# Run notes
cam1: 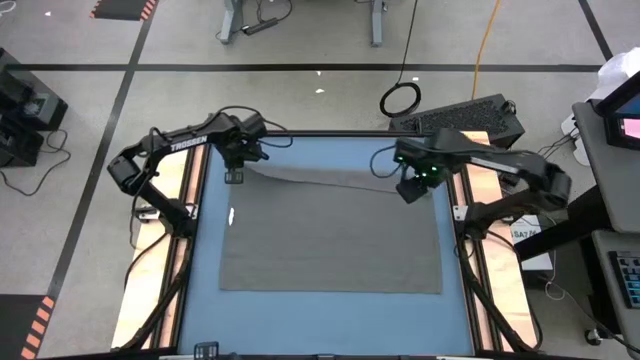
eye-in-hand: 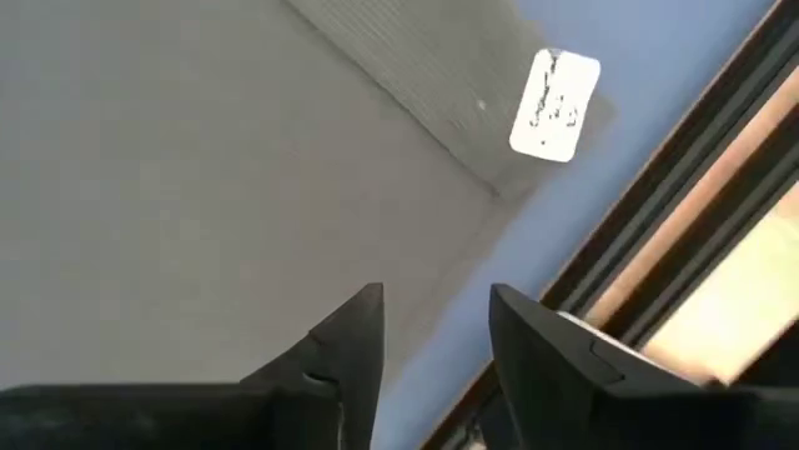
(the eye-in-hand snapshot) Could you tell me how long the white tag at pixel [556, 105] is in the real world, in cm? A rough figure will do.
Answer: 6 cm.
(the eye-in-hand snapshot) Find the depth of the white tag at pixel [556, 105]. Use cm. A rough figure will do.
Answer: 23 cm.
